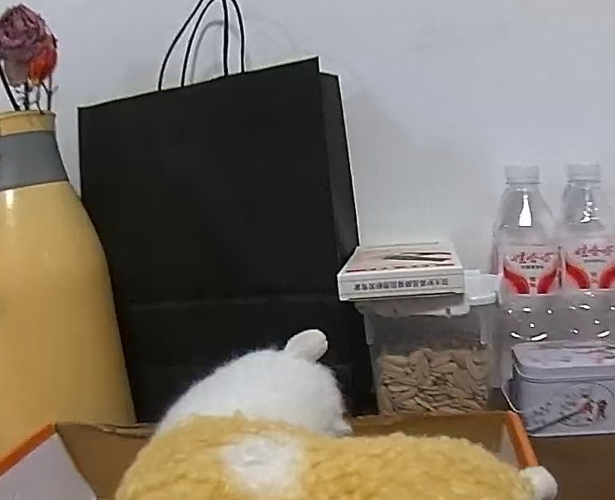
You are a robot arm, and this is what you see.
The tin at (571, 389) closer than 980mm to the lens? Answer: yes
how far away is the open red cardboard box at (16, 497) from the seed jar at (430, 348)
Answer in millimetres. Number only. Answer: 338
Quick one: the seed jar at (430, 348) nearer the lens than the open red cardboard box at (16, 497)? Answer: no
Range to the spot at (39, 292)? Answer in millimetres. Number only. Answer: 435
From this vantage point, how far off is the spot at (16, 88)? Answer in millimetres. Number only. Answer: 519
